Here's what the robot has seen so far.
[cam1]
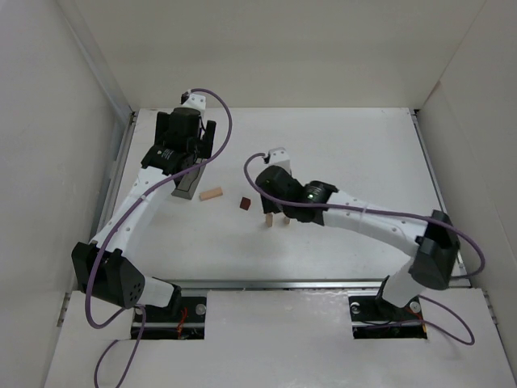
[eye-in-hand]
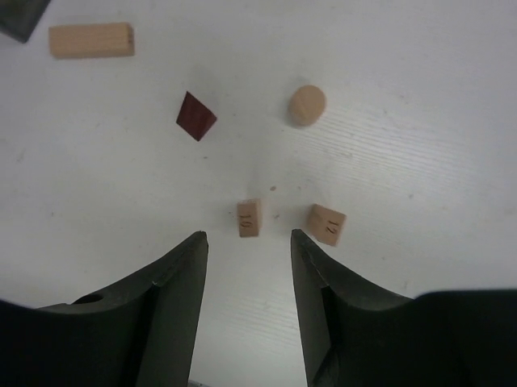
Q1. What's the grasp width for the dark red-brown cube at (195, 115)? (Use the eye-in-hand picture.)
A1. roughly 3.2 centimeters

